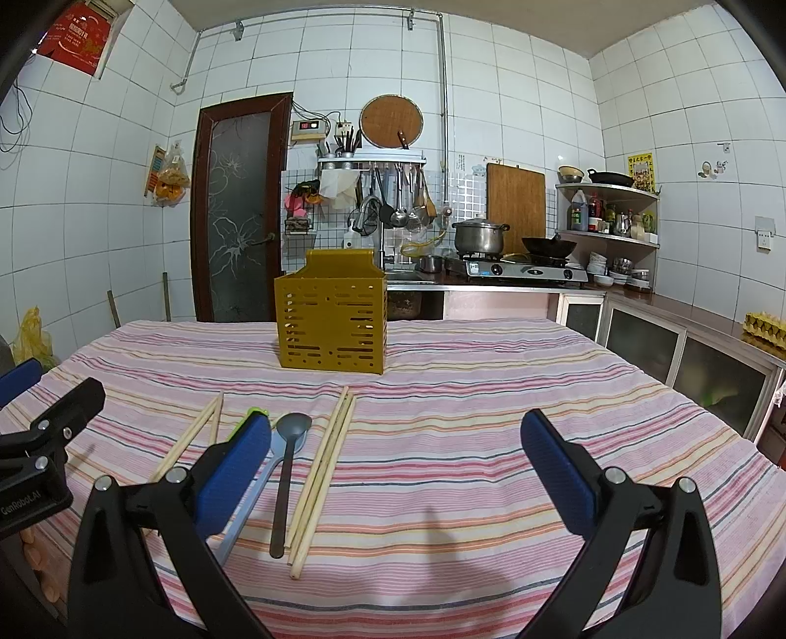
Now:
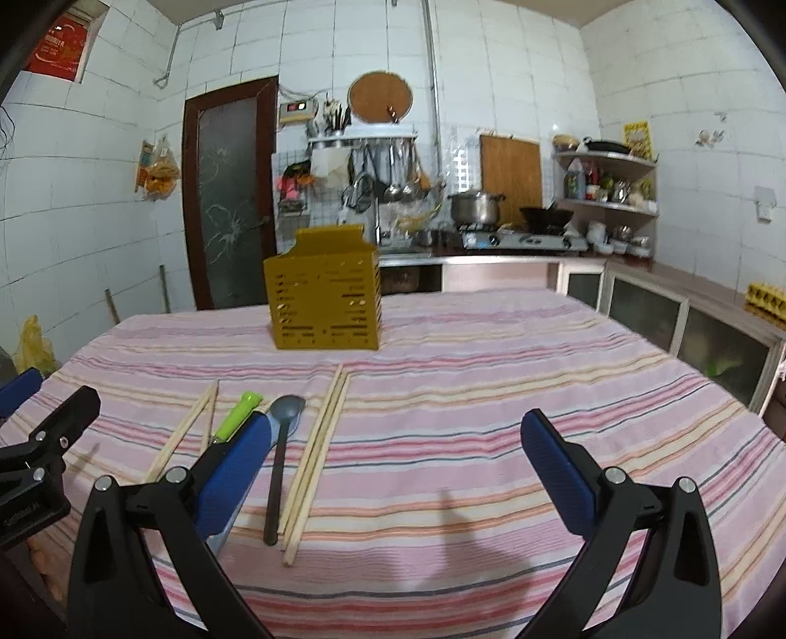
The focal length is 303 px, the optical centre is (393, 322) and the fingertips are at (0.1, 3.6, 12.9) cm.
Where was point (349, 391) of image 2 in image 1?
[355, 413]
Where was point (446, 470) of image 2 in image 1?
[450, 491]
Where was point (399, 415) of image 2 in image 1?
[404, 438]
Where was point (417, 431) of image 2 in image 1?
[422, 454]
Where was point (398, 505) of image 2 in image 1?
[404, 524]
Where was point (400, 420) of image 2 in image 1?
[405, 443]
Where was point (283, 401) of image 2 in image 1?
[289, 418]
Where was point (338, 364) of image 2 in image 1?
[343, 386]
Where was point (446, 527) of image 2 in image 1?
[450, 545]
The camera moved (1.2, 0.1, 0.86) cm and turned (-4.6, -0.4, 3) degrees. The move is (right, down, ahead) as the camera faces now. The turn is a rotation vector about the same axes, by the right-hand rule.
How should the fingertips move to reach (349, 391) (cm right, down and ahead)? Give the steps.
In image 1: (355, 413)
Lens distortion: small
Corrected for the turn = (355, 413) rotated by (4.6, 0.4, -3) degrees = (362, 389)
Parallax in x = 362 - 349 = 13 px
Pixels from centre = 362 - 393 = -31 px
Depth = (focal length * move right - pixels from centre * move ahead) / parallax = (303 * 1.2 - (-31) * 0.86) / 13 = (363.6 - (-26.66)) / 13 = 390.26 / 13 = 30.0 cm
Right of the camera: about -4.5 cm
Down from the camera: about 7.0 cm
Offset = (right, down, depth) - fingertips = (-4.5, 7.0, 30.0) - (0.1, 3.6, 12.9) = (-4.6, 3.4, 17.1) cm
If I closed now, would that point be between the fingertips? no
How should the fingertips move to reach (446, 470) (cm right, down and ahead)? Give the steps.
In image 1: (450, 491)
Lens distortion: too large to triangulate
Estimated depth: about 20.1 cm
Right of the camera: about 3.9 cm
Down from the camera: about 10.8 cm
Offset = (right, down, depth) - fingertips = (3.9, 10.8, 20.1) - (0.1, 3.6, 12.9) = (3.8, 7.2, 7.2) cm
If I closed now, would that point be between the fingertips? no
